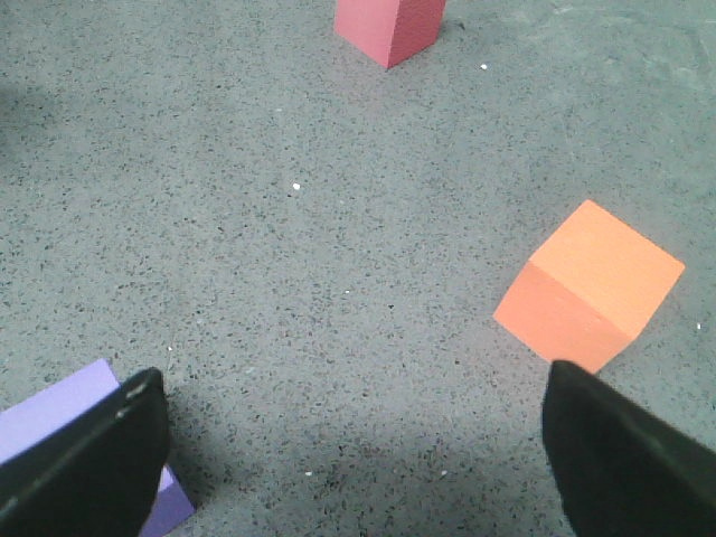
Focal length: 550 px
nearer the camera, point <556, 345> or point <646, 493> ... Point <646, 493>.
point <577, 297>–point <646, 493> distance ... 19.7 centimeters.
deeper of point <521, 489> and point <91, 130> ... Point <91, 130>.
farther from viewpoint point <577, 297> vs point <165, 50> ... Point <165, 50>.
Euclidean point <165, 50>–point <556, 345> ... 34.7 centimeters.
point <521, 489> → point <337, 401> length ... 10.0 centimeters.
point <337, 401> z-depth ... 28.5 centimeters.
